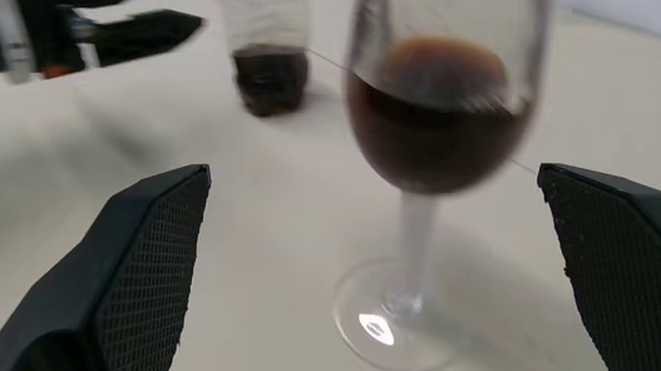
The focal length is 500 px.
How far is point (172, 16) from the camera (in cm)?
32.7
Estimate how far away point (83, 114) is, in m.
0.399
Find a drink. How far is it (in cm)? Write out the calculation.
Position in the image: (271, 70)
Endpoints: (236, 80), (306, 80)
Apparent size = 306 - 236 = 70 px
Real size ≈ 5.9 cm
Distance = focal length × real size / apparent size = 500 × 5.9 / 70 = 42.1 cm
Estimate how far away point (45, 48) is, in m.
0.281
